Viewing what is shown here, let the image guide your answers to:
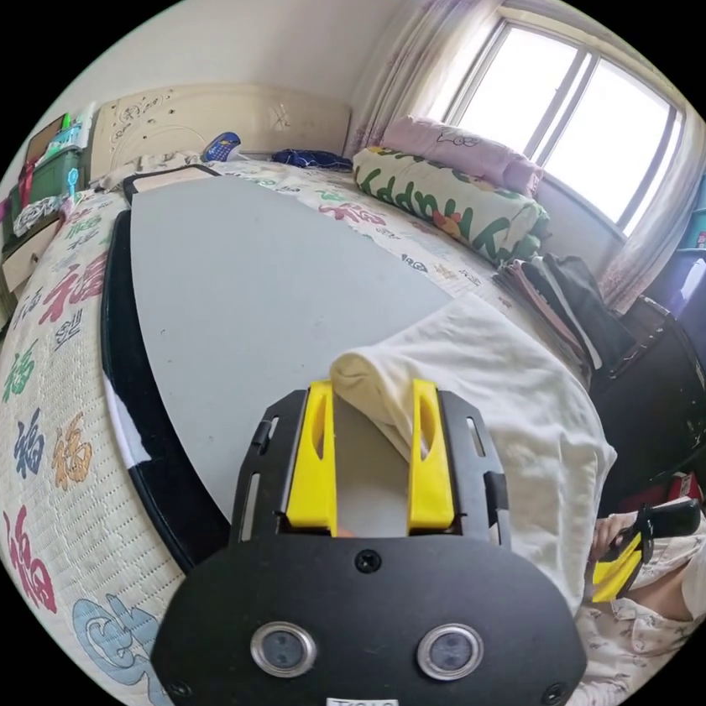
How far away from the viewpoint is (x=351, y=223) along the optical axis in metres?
0.618

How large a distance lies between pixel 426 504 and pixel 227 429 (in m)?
0.179

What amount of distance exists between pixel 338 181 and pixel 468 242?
881 mm

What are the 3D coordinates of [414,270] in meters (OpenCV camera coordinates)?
(0.130, -0.182, 0.488)

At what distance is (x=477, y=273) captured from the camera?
686 mm

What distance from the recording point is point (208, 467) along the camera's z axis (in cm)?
15.4

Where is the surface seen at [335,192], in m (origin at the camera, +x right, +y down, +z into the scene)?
(-0.093, -0.722, 0.932)

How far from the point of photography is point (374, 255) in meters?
0.486

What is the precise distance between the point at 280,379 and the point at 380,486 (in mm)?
137

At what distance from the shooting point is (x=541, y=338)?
526mm

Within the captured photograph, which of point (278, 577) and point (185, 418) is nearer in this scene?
point (278, 577)

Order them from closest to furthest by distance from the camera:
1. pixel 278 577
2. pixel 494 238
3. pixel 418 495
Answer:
pixel 278 577, pixel 418 495, pixel 494 238

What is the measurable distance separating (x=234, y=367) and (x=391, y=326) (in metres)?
0.210

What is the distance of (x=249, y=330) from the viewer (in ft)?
0.852

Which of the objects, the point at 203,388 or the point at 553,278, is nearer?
the point at 203,388

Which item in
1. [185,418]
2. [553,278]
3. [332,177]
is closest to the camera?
[185,418]

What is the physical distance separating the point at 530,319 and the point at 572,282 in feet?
0.626

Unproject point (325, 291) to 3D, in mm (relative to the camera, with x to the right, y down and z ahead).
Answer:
(-42, -91, 346)

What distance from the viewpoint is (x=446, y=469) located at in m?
0.068

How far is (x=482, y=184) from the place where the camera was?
0.799 metres

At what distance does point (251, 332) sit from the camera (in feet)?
0.849

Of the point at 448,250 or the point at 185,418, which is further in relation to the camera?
the point at 448,250

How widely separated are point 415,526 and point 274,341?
0.783 feet
